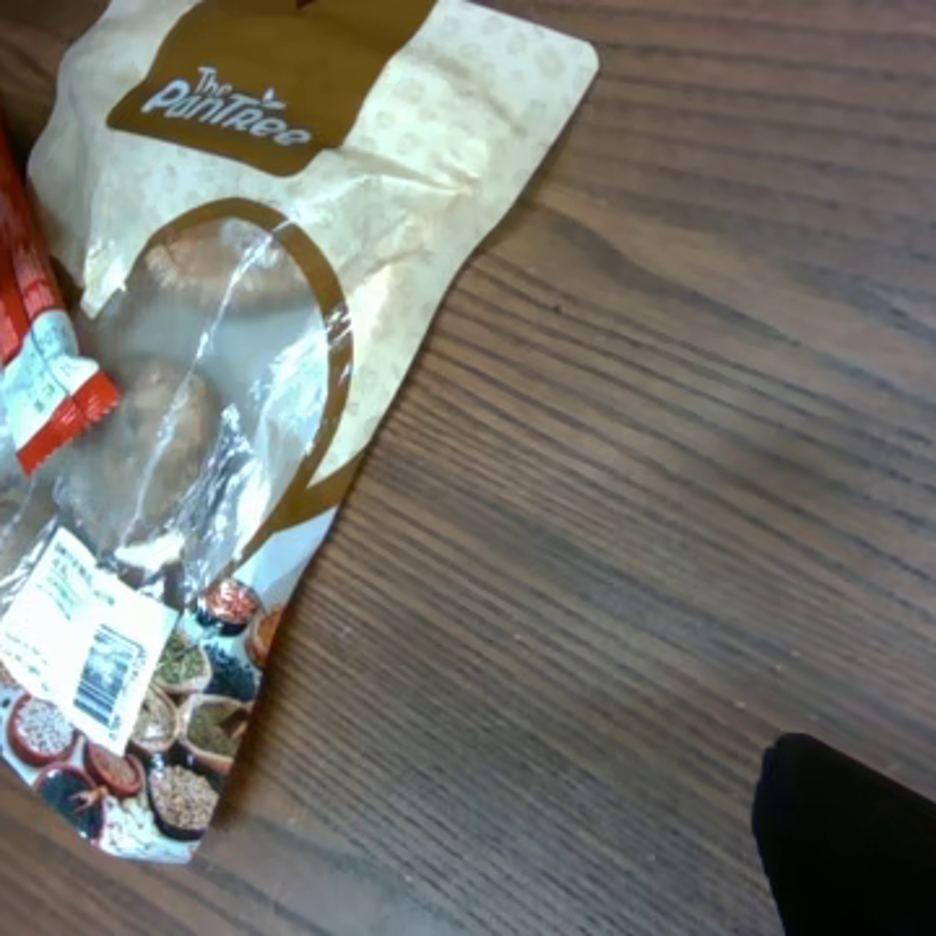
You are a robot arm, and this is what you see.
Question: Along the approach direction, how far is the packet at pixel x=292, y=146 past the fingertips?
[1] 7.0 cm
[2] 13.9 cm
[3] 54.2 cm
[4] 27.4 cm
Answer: [2] 13.9 cm

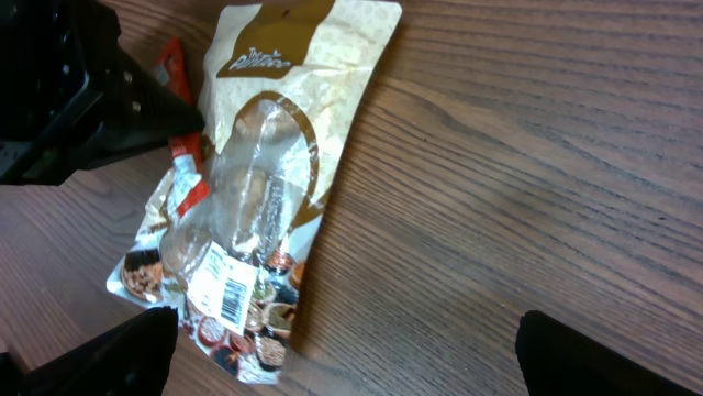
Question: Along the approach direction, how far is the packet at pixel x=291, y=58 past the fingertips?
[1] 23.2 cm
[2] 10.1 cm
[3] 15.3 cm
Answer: [3] 15.3 cm

